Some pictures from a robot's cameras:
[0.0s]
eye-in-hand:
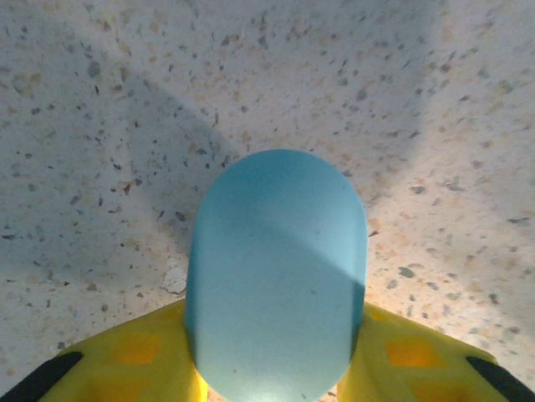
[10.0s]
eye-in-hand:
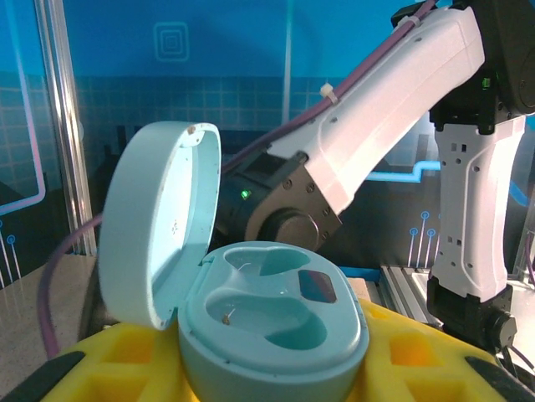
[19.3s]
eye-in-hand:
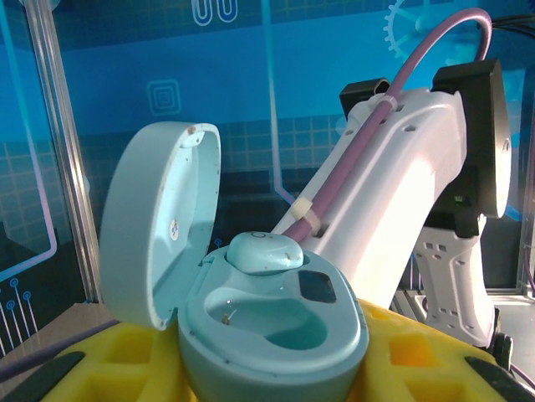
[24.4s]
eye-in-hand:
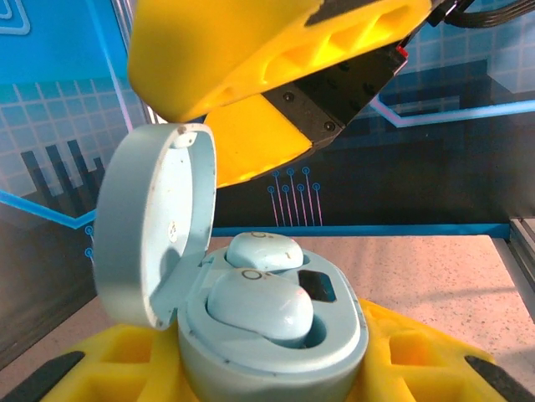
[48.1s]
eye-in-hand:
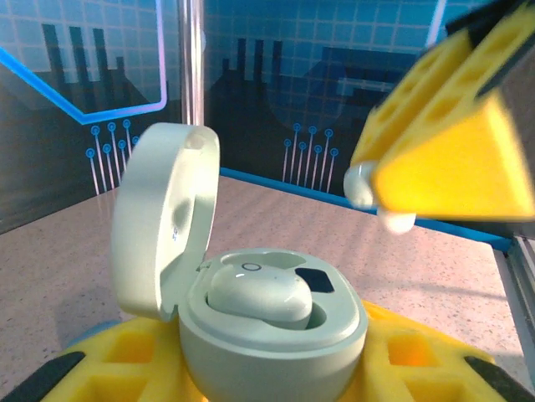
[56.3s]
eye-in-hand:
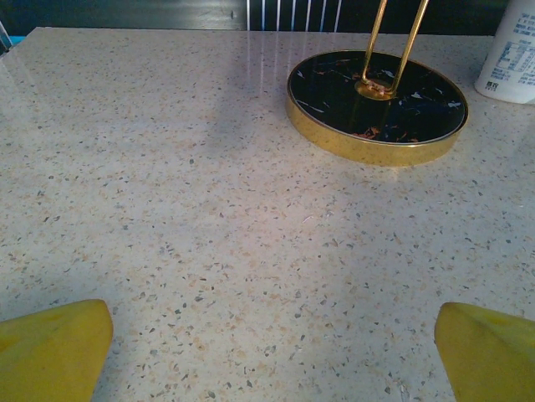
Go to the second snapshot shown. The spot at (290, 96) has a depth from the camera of 67.4 cm.
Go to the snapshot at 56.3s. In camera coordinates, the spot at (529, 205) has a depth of 22.6 cm.
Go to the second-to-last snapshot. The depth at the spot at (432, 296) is 43.3 cm.
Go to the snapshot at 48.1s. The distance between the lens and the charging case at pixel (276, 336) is 5.4 cm.
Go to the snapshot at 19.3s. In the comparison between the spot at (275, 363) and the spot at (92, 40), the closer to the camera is the spot at (275, 363).
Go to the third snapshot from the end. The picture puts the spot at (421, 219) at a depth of 66.9 cm.
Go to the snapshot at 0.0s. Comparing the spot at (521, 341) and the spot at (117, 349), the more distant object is the spot at (521, 341).
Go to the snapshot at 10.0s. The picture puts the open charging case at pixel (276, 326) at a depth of 6.9 cm.
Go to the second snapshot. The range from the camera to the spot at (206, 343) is 6.1 cm.
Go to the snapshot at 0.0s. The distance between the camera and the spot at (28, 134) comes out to 10.2 cm.
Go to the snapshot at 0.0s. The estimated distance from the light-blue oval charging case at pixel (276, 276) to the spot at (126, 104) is 7.4 cm.
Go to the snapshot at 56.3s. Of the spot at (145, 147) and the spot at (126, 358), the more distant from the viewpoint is the spot at (145, 147).
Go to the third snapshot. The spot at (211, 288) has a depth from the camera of 7.2 cm.
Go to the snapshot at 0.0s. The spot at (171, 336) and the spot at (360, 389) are 4.1 cm apart.
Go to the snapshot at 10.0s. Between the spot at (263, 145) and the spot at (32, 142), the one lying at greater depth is the spot at (32, 142).
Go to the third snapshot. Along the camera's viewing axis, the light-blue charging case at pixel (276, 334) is 6.9 cm out.
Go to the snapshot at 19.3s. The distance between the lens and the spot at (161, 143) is 6.1 cm.
